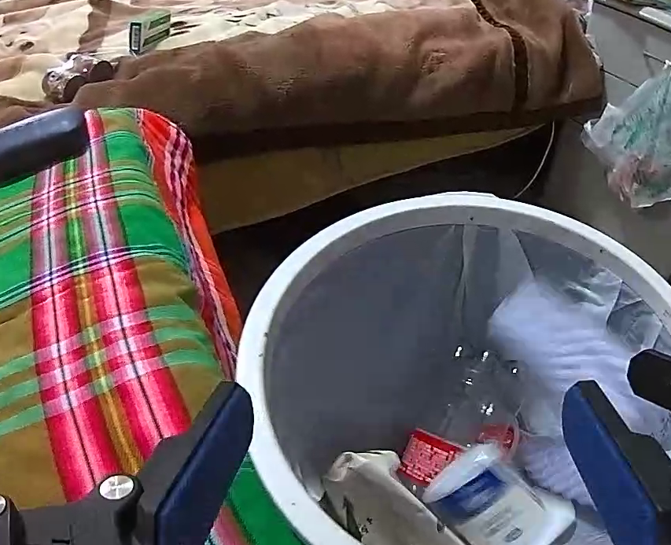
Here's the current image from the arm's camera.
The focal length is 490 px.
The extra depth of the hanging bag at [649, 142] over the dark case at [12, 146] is 40.8 cm.
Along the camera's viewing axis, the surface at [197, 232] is 45.0 cm out.
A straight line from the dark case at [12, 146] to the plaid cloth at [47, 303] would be 18.4 cm long.
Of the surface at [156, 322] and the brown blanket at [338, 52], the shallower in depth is the surface at [156, 322].
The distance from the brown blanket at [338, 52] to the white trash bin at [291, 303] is 53.1 cm.
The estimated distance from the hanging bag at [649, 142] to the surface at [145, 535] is 93.3 cm.
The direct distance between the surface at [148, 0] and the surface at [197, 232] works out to 94.9 cm.
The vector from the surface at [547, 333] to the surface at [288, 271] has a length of 16.1 cm.
